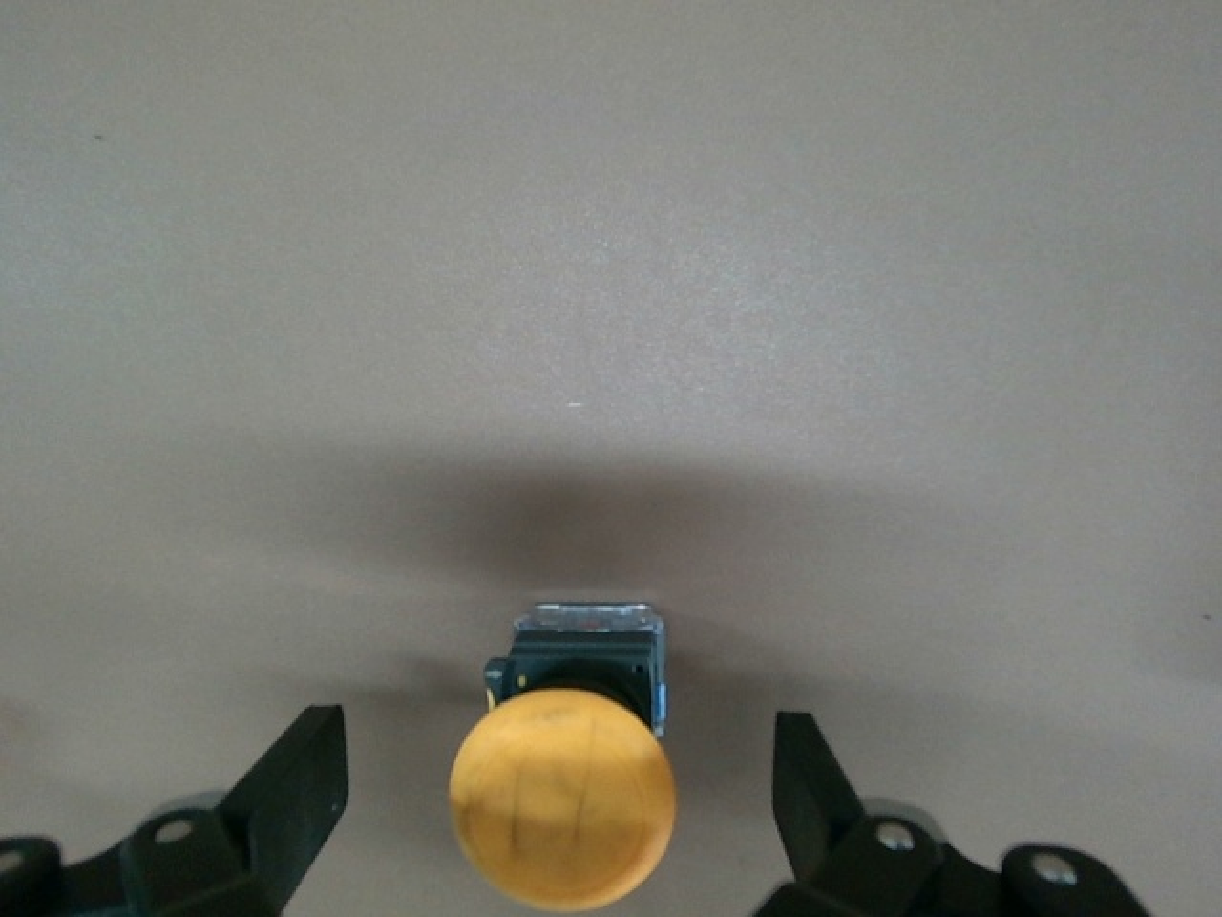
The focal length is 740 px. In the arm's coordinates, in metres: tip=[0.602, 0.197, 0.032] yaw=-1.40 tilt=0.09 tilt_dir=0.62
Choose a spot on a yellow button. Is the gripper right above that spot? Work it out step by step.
Yellow button: pixel (566, 799)
Spot straight below the gripper: (567, 730)
Offset right in the image ≈ 0.004 m
Offset up in the image ≈ 0.004 m
Image right, in the arm's axes = (cos(yaw), sin(yaw)) = (cos(-1.40), sin(-1.40)) = (0.170, -0.985)
Image up, in the arm's axes = (-sin(yaw), cos(yaw)) = (0.985, 0.170)
Move = offset right · image right + offset up · image up = 0.004 · (0.170, -0.985) + 0.004 · (0.985, 0.170) = (0.005, -0.003) m
Goal = tip + move = (0.602, 0.197) + (0.005, -0.003) = (0.607, 0.194) m
Distance to move = √(0.005² + (-0.003)²) = 0.006 m
Lined up (within 0.02 m)? 0.006 < 0.02, so yes
